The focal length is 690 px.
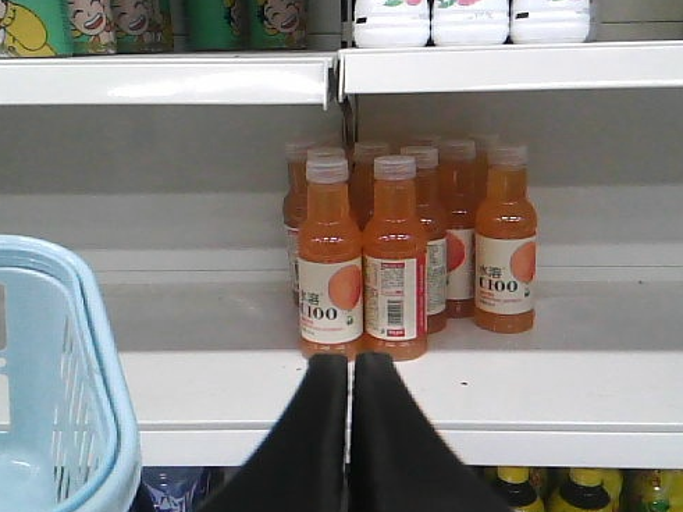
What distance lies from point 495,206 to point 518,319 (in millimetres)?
122

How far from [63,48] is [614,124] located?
613mm

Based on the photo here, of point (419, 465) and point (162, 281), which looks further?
point (162, 281)

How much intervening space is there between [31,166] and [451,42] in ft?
1.91

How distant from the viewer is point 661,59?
45.7 cm

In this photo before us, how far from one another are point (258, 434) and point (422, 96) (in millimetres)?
460

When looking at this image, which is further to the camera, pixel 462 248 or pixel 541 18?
pixel 462 248

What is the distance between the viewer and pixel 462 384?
0.63 m

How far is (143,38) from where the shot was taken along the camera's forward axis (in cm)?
69.7

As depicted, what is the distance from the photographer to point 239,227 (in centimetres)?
88.6

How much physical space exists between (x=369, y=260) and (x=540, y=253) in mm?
315

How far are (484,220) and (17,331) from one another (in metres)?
0.46

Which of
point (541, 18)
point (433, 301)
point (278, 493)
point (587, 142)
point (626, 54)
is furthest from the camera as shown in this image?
point (587, 142)

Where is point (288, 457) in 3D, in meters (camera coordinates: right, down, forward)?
(-0.006, 0.024, 0.083)

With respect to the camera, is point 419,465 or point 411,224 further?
point 411,224

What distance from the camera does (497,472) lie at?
678 mm

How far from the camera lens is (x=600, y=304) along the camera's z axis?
31.42 inches

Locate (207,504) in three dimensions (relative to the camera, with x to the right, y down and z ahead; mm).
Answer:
(-14, 26, 74)

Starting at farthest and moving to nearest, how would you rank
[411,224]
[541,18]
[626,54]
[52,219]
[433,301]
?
[52,219]
[433,301]
[411,224]
[541,18]
[626,54]

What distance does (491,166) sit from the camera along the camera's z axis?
2.315ft

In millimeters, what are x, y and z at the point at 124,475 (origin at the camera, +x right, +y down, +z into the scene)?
(-74, 75, 241)

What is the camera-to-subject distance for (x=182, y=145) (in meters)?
0.86

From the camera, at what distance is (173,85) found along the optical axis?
484 mm
